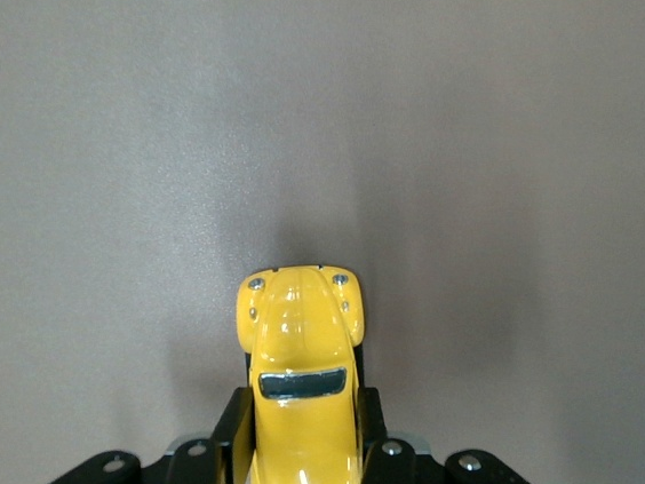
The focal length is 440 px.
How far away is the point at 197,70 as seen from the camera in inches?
6.95

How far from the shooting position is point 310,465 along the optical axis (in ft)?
0.48

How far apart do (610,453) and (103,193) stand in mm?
241

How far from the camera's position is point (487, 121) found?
18.4 centimetres

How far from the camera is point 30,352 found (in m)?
0.18

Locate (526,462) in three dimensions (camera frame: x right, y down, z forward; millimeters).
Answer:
(89, 96, 188)

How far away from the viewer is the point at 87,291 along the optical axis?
177 mm

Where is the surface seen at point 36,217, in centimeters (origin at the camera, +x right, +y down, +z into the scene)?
(-11.3, -0.9, 17.6)

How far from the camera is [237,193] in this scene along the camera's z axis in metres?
0.18

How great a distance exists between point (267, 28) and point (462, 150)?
94 mm

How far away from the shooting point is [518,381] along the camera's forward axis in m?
0.19

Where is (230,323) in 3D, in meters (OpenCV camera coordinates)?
(-0.037, 0.033, 0.180)

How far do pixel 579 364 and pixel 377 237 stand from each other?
10.5 centimetres

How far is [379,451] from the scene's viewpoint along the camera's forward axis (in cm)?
11.4

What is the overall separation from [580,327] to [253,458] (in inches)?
5.73

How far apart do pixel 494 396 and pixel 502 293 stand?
0.146 feet

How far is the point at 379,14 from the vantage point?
0.592ft

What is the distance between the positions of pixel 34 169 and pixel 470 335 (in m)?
0.19

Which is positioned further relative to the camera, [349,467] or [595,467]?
[595,467]

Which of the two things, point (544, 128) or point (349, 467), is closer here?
point (349, 467)

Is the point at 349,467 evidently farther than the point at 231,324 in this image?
No
